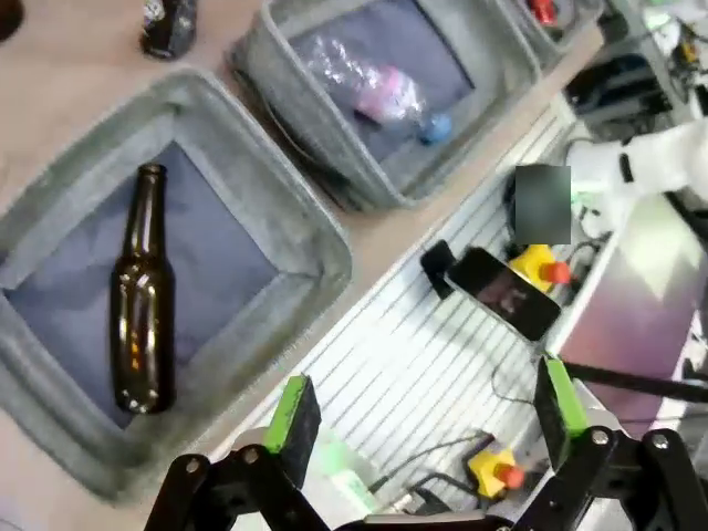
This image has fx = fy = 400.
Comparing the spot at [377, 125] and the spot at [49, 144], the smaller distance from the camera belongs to the spot at [49, 144].
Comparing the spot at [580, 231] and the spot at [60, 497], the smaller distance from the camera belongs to the spot at [60, 497].
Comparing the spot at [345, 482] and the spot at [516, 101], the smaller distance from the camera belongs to the spot at [516, 101].
